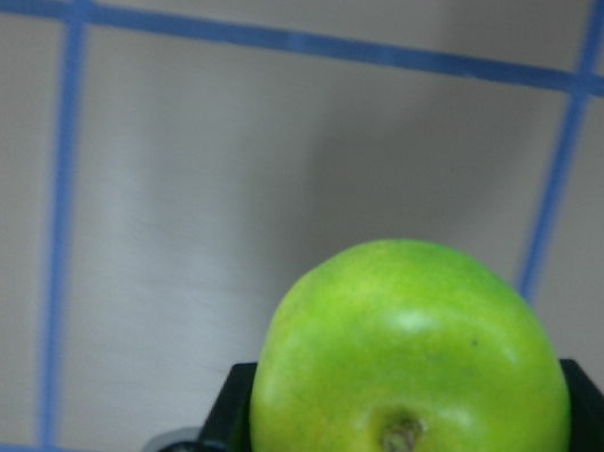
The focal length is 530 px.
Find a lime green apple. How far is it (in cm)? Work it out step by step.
Location: (404, 351)
Edge pixels: (263, 349), (551, 349)
Span in the image = 551 - 263 = 288 px
Actual span ≈ 7.4 cm
Distance from the camera = focal length × actual span / span in the image = 530 × 7.4 / 288 = 13.6 cm
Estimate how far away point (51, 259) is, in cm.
26.0
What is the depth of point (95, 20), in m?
0.235
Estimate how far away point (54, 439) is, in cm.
28.4
